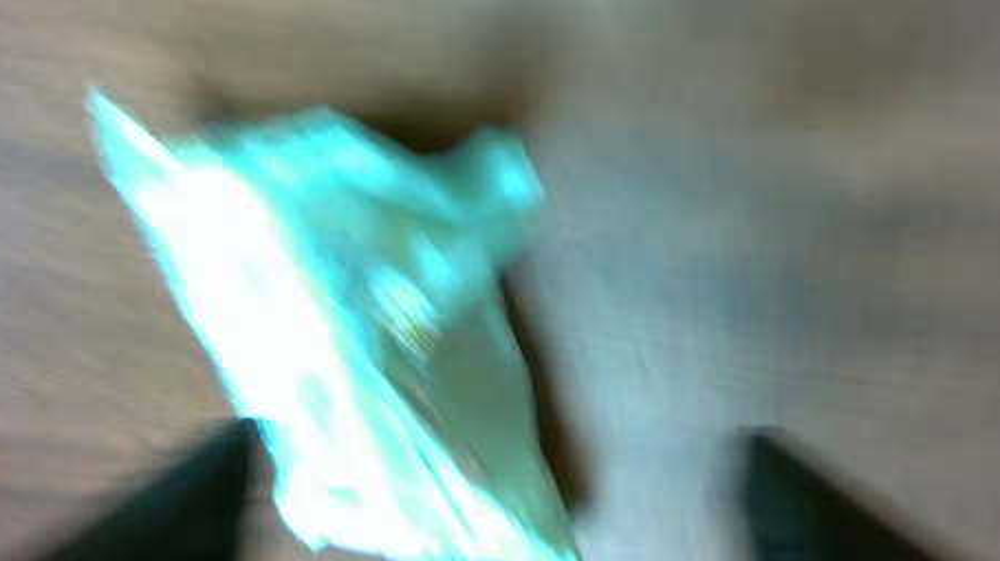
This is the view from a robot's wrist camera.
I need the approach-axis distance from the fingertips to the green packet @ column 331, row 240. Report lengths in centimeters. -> 2.5 cm.
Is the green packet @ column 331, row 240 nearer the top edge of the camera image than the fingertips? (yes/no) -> Yes.
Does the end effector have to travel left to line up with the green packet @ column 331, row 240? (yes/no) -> Yes.
